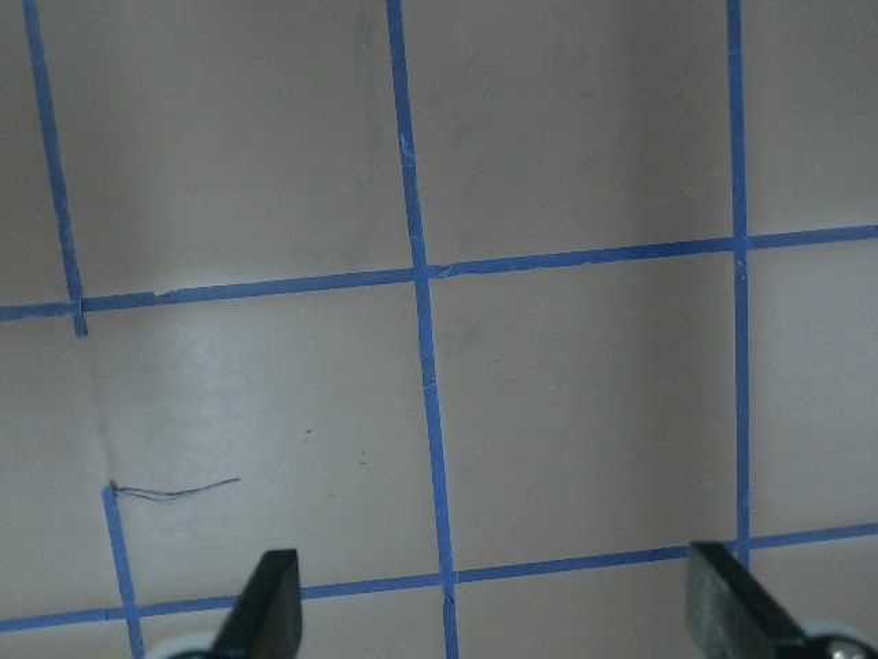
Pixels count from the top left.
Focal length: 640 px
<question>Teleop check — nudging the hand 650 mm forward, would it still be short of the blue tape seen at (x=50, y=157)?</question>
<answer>no</answer>
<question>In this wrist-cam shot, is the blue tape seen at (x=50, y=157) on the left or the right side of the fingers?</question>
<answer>left</answer>
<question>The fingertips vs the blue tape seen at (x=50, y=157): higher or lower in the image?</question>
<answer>lower</answer>
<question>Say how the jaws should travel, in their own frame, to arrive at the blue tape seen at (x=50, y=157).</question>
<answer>left 286 mm; up 148 mm; forward 293 mm</answer>
